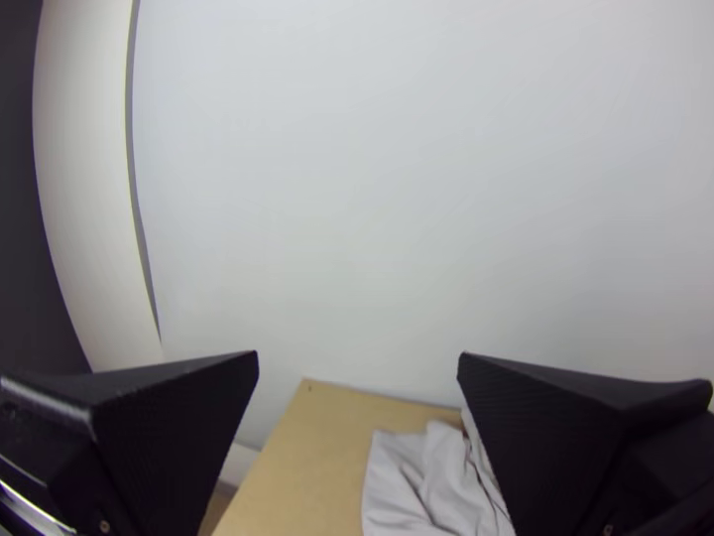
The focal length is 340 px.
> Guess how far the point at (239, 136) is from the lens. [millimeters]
About 502 mm.
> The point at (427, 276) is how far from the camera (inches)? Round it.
About 21 in.
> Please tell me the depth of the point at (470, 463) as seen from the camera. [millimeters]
About 490 mm.
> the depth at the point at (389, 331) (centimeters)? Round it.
About 59 cm.
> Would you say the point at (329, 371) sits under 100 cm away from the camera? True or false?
True.
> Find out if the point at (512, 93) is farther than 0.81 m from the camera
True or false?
False.
